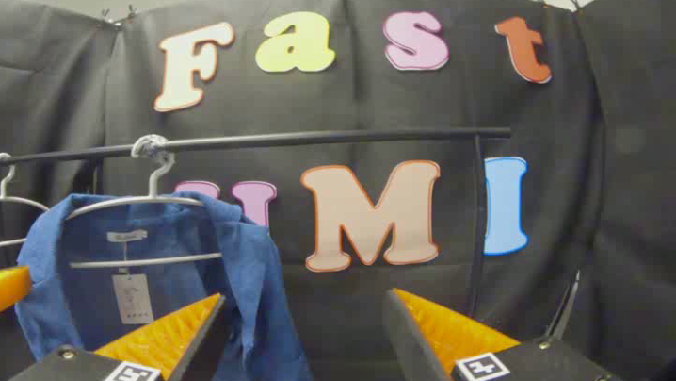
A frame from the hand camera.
farther one between the rack post seen at (478,224) and the shirt seen at (169,280): The rack post.
measured distance the point at (283,256) to the shirt seen at (169,280): 44.2 centimetres.
distance camera to the point at (386,95): 79.4 centimetres.
depth at the point at (292,114): 80.6 centimetres.
the point at (205,264) camera range: 39.8 centimetres.
